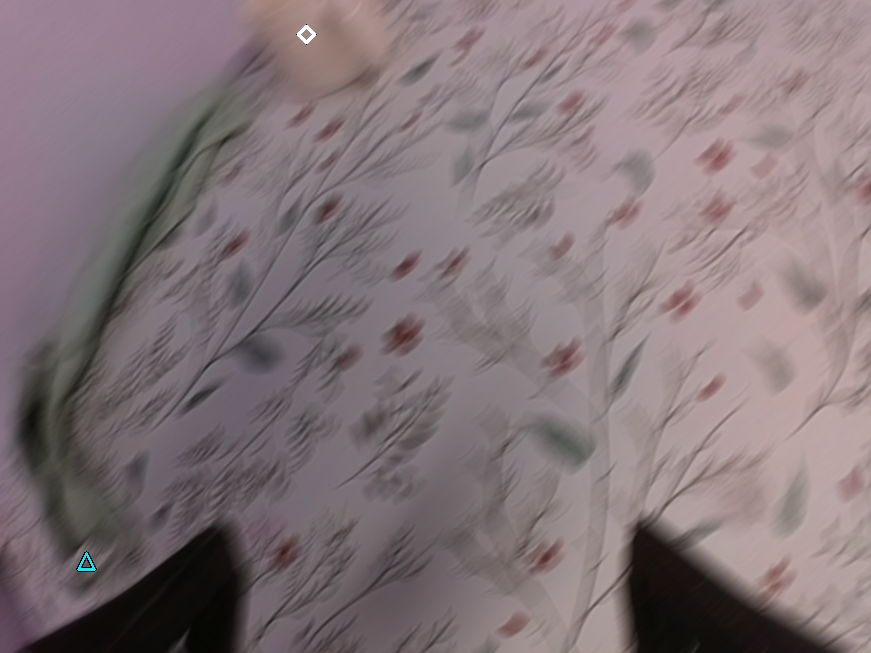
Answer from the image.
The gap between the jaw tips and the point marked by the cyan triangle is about 27.0 centimeters.
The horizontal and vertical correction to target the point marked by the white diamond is 8.9 centimeters to the left and 14.9 centimeters up.
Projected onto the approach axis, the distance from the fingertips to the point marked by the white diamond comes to 27.2 centimeters.
